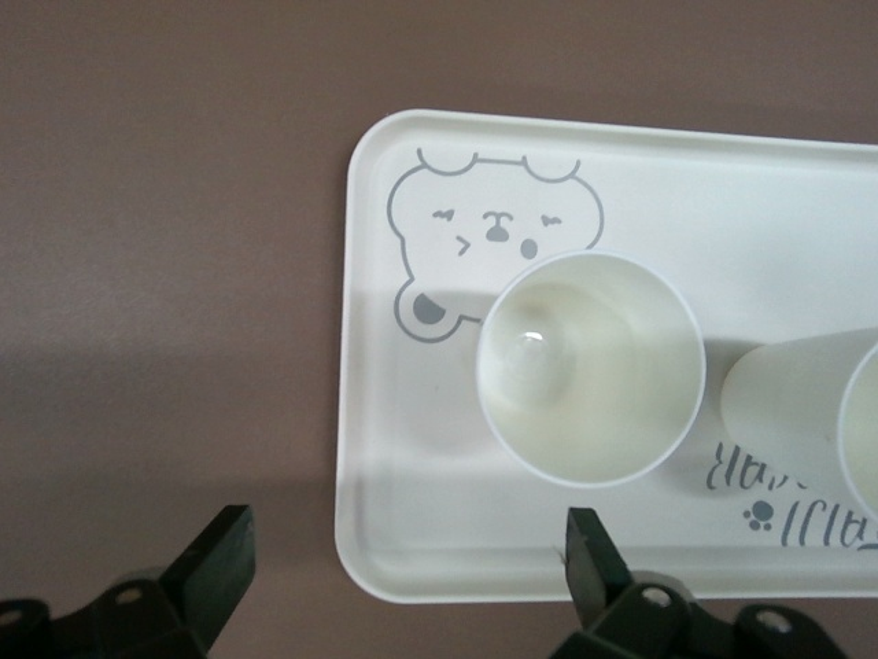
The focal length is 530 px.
**Question:** After a quarter turn to the right, which edge would the tray located at 760,225 be closer to, the bottom or top?
**Answer:** Bottom.

**Question:** From the middle of the image, which direction, left or right, should a sideways sweep go so that it meets the cup on its way to the border?
**Answer:** Right.

**Question:** If a crop mistakenly cut the part of the tray located at 760,225 out of the photo, which half was removed, right or left?
**Answer:** Right.

